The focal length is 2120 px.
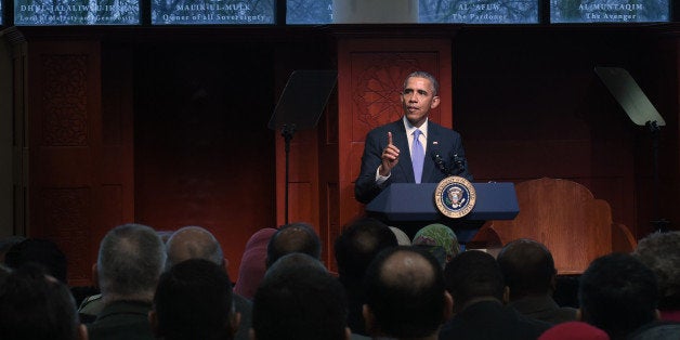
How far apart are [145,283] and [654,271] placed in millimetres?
1450

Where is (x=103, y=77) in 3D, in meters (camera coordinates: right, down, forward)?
(-1.90, -0.74, 17.02)

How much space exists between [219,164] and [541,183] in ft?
11.1

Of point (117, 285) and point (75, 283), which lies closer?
point (117, 285)

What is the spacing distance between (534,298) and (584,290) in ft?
4.69

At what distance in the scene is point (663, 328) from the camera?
3891 mm

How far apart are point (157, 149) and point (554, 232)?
395 centimetres

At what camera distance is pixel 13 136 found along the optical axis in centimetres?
1665

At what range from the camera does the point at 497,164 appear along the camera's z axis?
58.2 ft

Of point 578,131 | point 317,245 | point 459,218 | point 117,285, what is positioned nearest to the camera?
point 117,285

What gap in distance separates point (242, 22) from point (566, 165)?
2982 mm

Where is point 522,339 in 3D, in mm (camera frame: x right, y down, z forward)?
(491, 456, 5709)

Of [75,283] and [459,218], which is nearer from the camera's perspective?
[459,218]

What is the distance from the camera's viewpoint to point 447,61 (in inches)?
594

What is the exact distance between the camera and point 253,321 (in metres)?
4.37

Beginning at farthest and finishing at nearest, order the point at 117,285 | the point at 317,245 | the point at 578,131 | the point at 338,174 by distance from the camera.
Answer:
the point at 578,131, the point at 338,174, the point at 317,245, the point at 117,285

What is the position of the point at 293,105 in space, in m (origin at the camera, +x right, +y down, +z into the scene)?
(-0.32, -0.44, 14.61)

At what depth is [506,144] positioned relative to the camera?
17.8m

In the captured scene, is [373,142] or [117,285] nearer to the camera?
[117,285]

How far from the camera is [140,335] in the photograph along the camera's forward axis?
5606 mm

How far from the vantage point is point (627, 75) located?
16562mm

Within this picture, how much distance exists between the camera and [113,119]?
17106 mm

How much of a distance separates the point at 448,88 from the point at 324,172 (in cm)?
206
